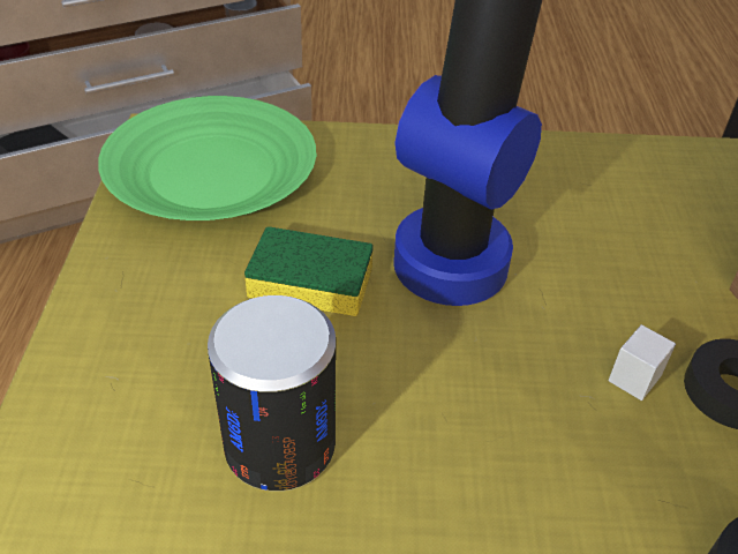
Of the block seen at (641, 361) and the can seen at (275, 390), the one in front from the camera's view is the can.
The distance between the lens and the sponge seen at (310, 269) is 0.619 m.
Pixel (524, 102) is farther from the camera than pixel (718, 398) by 1.689 m.
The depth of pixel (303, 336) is 0.458 m.
